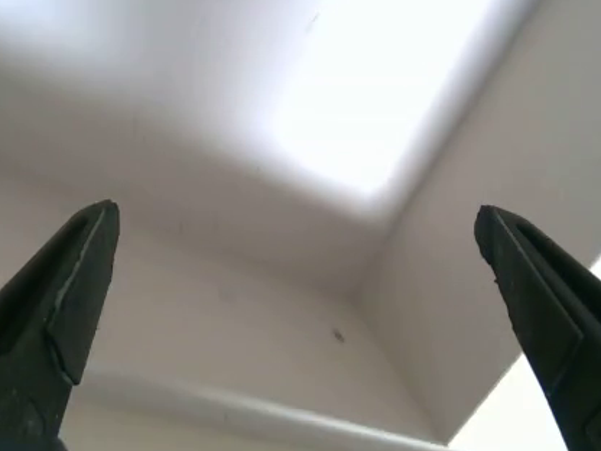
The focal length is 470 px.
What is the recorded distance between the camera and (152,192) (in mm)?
291

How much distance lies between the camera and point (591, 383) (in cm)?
8.5

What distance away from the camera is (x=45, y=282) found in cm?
8.7

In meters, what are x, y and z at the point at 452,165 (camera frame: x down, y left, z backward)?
(-0.037, -0.093, -0.298)

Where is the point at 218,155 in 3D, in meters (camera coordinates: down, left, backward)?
(-0.044, 0.052, -0.292)

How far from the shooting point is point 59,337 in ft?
0.270

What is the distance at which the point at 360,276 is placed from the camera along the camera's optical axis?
1.156 ft

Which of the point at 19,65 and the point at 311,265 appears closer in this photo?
the point at 19,65

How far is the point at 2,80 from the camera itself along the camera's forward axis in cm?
24.5

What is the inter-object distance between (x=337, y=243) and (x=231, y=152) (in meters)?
0.102

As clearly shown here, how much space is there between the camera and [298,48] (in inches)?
10.87

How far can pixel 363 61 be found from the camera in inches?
11.34

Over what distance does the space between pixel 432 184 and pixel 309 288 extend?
0.111 m

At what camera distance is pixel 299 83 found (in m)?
0.285

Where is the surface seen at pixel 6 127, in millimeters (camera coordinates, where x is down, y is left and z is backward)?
(-55, 167, -254)

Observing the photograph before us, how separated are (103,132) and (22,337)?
8.62 inches

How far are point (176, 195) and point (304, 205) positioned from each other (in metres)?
0.085

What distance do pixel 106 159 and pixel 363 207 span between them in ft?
0.565

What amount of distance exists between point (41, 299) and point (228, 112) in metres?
0.216
